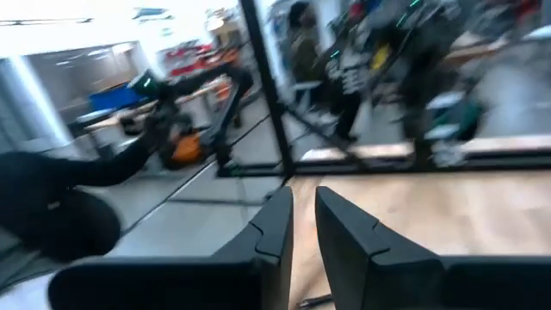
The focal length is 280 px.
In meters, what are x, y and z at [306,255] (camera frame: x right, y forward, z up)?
(0.060, 0.523, -0.192)

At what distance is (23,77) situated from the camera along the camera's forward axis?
3801 millimetres

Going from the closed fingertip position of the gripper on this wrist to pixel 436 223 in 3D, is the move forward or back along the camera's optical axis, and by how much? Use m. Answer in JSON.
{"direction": "forward", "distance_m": 0.408}

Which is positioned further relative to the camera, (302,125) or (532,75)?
(532,75)

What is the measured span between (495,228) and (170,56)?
218.58 inches

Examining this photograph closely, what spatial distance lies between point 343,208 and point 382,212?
0.556 metres

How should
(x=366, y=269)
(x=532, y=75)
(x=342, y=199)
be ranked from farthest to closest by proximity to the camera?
(x=532, y=75)
(x=342, y=199)
(x=366, y=269)

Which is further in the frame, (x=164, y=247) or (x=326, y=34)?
(x=326, y=34)

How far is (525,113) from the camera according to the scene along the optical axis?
2.560 metres

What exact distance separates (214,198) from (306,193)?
1.885 metres

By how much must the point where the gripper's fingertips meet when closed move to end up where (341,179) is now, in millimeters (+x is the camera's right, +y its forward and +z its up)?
(170, 642, -52)

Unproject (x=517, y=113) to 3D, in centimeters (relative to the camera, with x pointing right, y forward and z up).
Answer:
(229.3, 259.9, 37.5)

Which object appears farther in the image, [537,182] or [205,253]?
[205,253]

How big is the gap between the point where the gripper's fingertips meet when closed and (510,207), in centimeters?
58.7

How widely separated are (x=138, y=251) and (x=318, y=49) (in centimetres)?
222.7

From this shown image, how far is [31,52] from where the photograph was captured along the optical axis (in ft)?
13.047

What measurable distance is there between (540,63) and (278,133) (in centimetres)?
453.2

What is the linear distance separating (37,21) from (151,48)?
1.614m

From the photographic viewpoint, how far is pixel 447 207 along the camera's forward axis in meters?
0.551

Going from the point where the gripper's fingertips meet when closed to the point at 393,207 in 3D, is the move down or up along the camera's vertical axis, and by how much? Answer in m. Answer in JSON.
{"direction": "down", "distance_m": 0.098}

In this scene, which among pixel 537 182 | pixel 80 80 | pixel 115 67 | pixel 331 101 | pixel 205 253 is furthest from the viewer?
pixel 115 67

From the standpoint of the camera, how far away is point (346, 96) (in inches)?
93.59

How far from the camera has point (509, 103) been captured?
2839 mm

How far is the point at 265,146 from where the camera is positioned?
3352 mm

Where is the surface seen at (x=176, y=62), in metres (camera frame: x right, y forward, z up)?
(-1.815, 5.175, 1.690)

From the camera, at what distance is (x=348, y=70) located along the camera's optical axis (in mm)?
2306

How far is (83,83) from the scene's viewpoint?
14.187ft
